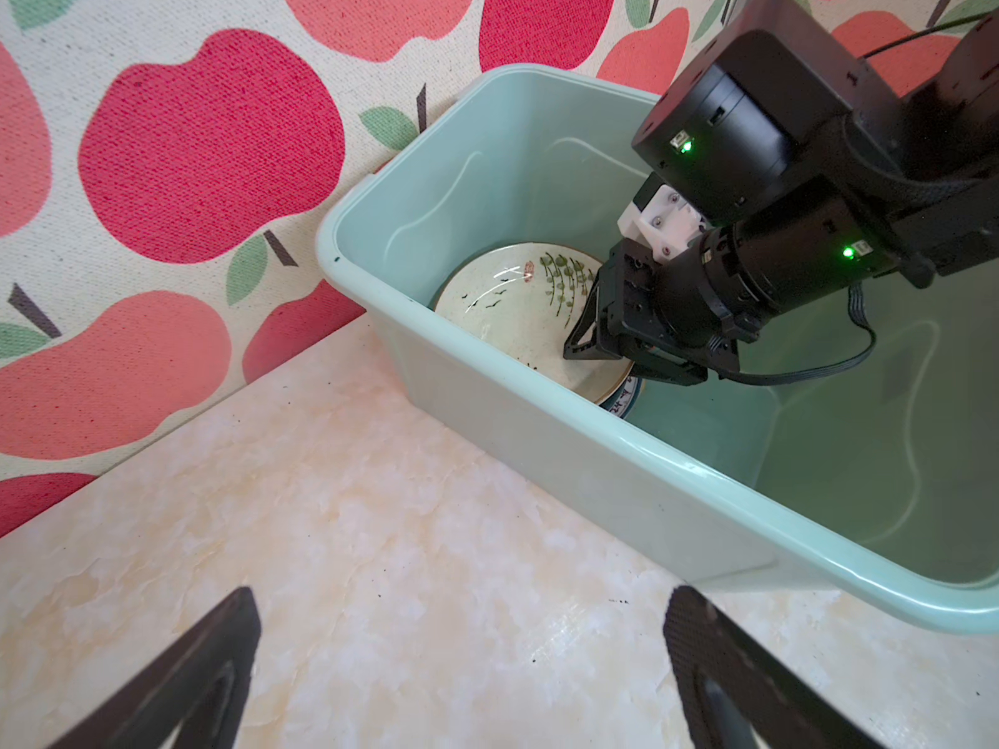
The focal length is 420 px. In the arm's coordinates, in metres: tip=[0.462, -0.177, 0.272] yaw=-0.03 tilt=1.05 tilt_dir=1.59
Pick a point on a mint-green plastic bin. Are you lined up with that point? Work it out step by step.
Mint-green plastic bin: pixel (866, 482)
Where the gripper would land if lowered straight down: (490, 643)
Error right in the picture ~ 0.226 m
Error up in the picture ~ 0.070 m
Picture right, in the arm's axes = (cos(yaw), sin(yaw)) = (cos(-0.03), sin(-0.03)) = (1.000, -0.030)
Picture up, in the arm's axes = (-sin(yaw), cos(yaw)) = (0.030, 1.000)
Move = error right * picture right + error up * picture up = 0.226 * (1.000, -0.030) + 0.070 * (0.030, 1.000) = (0.228, 0.063) m
Goal = tip + move = (0.462, -0.177) + (0.228, 0.063) = (0.690, -0.114) m
Length of the move = sqrt(0.228**2 + 0.063**2) = 0.237 m
Lined up (within 0.02 m)? 0.237 >= 0.02, so no
